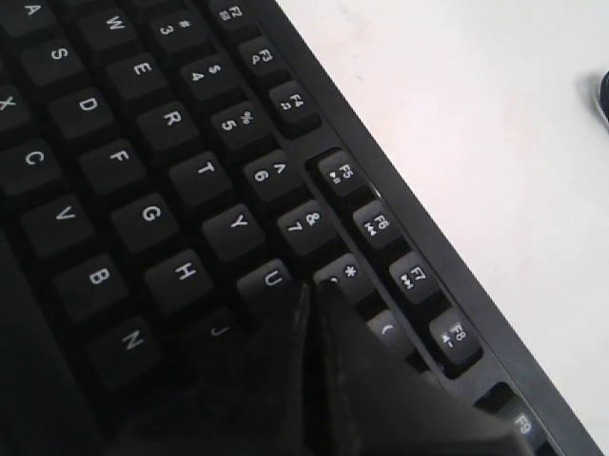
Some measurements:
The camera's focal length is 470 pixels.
Is the camera more than 10 inches away from the keyboard located at <144, 171>? True or false? Don't guess: give "N/A" if it isn't shown.
Answer:
False
